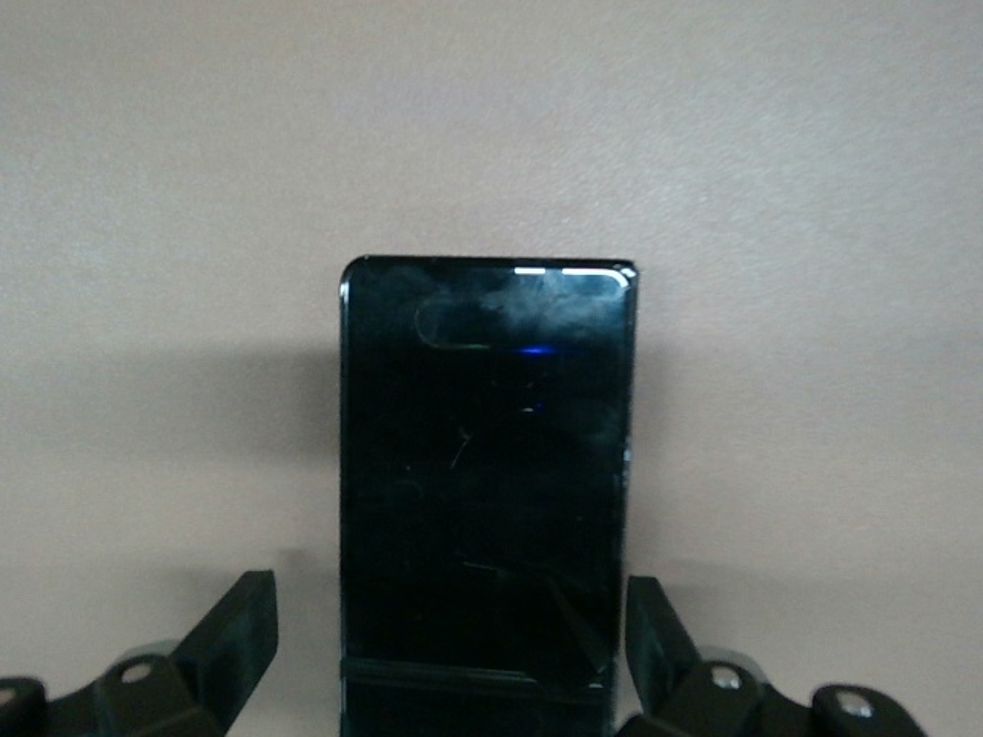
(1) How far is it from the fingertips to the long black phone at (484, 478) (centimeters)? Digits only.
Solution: 4.5
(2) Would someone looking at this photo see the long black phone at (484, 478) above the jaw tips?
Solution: yes
